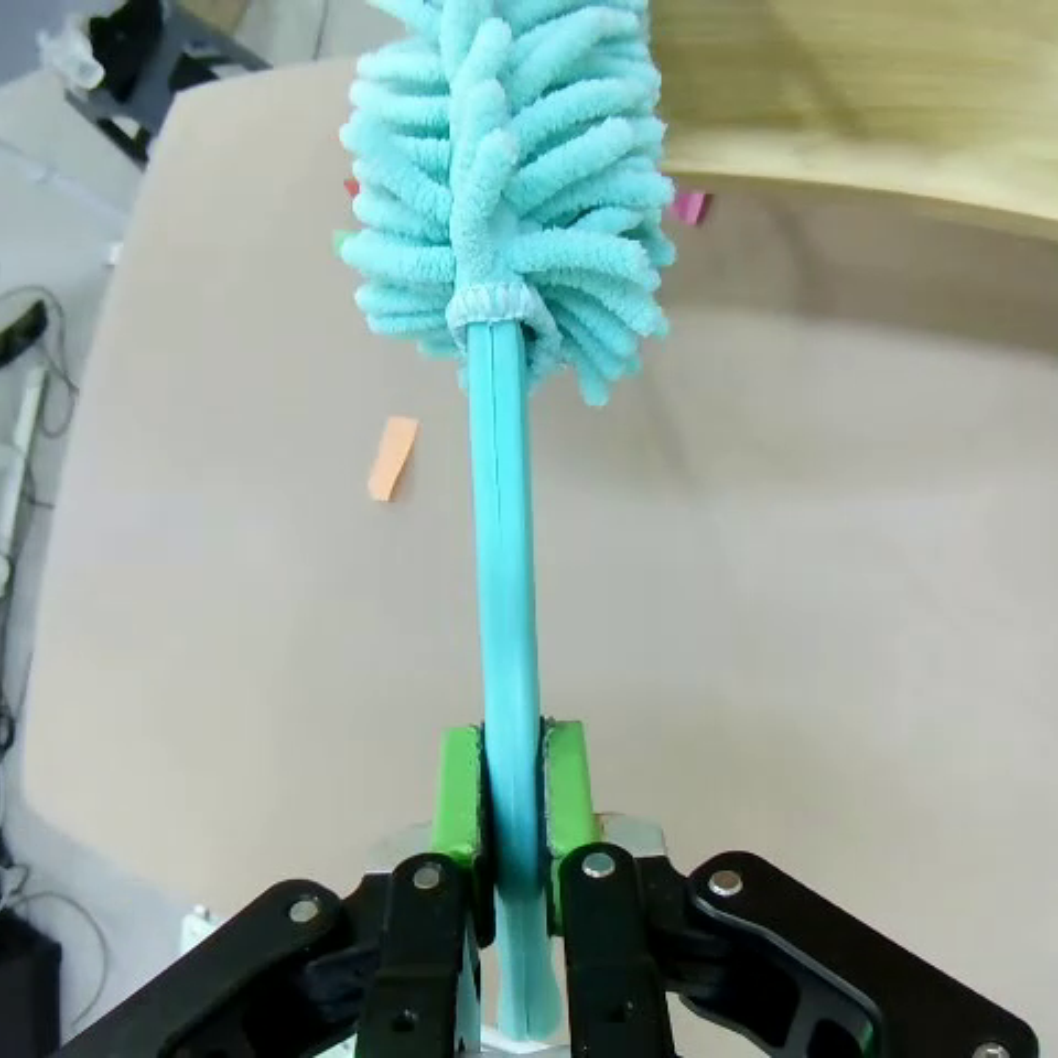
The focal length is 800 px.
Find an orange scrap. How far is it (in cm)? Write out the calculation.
Position in the image: (389, 457)
Edge pixels: (379, 502), (405, 417)
Apparent span = √((405 − 379)² + (502 − 417)²) = 89 px
Physical span ≈ 5.0 cm
Depth = focal length × physical span ÷ apparent span = 800 × 5.0 ÷ 89 = 44.9 cm
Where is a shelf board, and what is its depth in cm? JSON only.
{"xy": [933, 109], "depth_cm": 20.8}
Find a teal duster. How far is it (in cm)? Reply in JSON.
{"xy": [505, 177], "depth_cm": 12.4}
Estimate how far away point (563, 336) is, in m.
0.149
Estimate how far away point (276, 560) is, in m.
0.476
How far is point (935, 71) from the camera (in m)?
0.208
